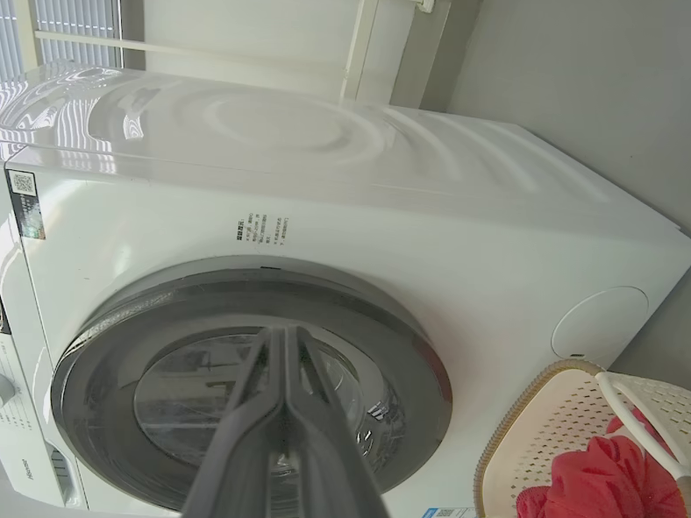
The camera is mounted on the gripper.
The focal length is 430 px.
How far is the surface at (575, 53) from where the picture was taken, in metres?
The surface at (575, 53) sits 0.789 m from the camera.
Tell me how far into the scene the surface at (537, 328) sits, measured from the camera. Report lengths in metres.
The distance from the camera to the surface at (537, 328) is 0.502 m.
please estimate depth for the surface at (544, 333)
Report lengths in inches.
The camera is separated from the surface at (544, 333) by 20.0 in.
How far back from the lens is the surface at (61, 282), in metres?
The distance from the camera to the surface at (61, 282) is 0.384 m.
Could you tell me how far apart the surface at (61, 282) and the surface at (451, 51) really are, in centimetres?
As the crow flies, the surface at (61, 282) to the surface at (451, 51) is 105.9 cm.
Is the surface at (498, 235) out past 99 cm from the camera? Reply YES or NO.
NO
